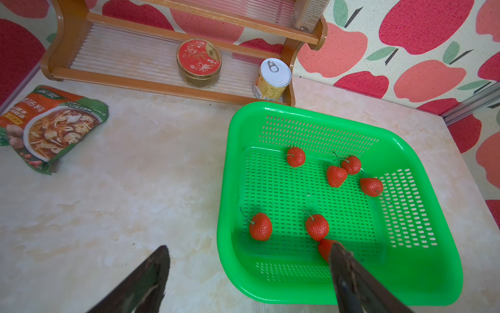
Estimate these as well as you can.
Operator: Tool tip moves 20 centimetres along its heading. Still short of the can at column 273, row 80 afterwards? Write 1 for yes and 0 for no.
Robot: 1
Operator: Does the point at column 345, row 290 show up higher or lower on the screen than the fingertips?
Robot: Lower.
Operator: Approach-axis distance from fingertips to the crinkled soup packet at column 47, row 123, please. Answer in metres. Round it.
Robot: 0.21 metres.
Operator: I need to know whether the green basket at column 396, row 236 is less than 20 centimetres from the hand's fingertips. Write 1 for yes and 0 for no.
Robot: 0
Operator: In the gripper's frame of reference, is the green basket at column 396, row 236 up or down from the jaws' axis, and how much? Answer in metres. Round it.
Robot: Down: 0.19 metres.
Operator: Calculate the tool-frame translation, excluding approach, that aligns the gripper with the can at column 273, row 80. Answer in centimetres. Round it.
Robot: Right: 6 centimetres, up: 5 centimetres.
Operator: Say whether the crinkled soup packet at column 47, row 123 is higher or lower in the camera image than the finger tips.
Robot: Higher.
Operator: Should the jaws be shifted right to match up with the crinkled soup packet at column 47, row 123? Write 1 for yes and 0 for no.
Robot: 0
